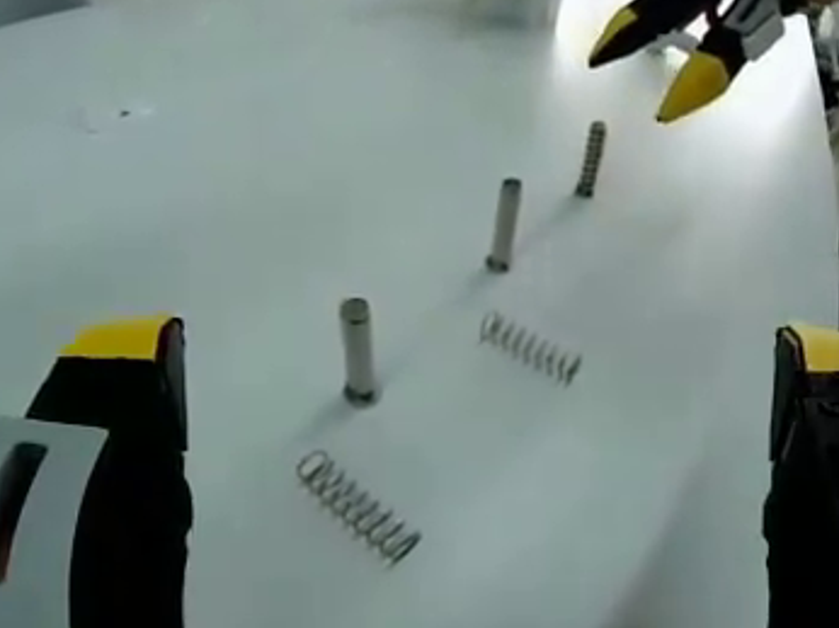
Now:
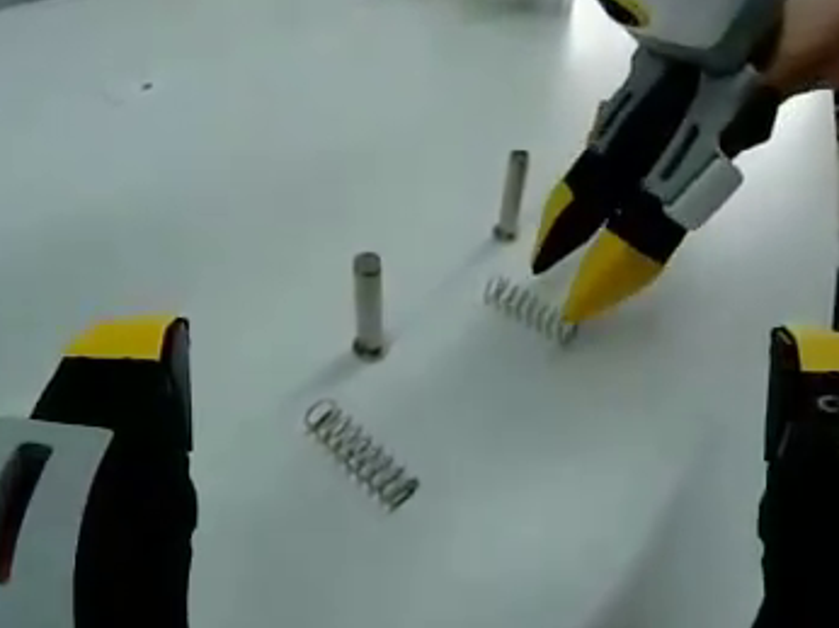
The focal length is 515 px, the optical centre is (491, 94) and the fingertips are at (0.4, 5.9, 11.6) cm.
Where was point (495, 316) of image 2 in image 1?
[492, 353]
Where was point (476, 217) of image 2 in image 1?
[467, 247]
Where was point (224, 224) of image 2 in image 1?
[207, 258]
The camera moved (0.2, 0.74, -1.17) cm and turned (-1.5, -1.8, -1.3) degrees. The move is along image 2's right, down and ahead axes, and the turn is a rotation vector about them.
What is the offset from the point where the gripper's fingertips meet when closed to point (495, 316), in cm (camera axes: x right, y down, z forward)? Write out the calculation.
Match in image 1: (492, 353)
Lens distortion: too large to triangulate
Depth ≈ 24.6 cm
Right of the camera ≈ 0.2 cm
Down from the camera ≈ 11.3 cm
Offset = (right, down, depth) − fingertips = (0.2, 11.3, 24.6) − (0.4, 5.9, 11.6) = (-0.2, 5.4, 13.0) cm
Between the fingers? no
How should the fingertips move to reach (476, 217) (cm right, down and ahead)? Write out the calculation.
Match in image 1: (467, 247)
Lens distortion: too large to triangulate
Depth ≈ 32.5 cm
Right of the camera = (x − centre x) × depth / focal length = (476 − 491) × 32.5 / 515 = -0.9 cm
Down from the camera = (y − centre y) × depth / focal length = (217 − 94) × 32.5 / 515 = 7.8 cm
Offset = (right, down, depth) − fingertips = (-0.9, 7.8, 32.5) − (0.4, 5.9, 11.6) = (-1.3, 1.9, 20.9) cm
Between the fingers? no
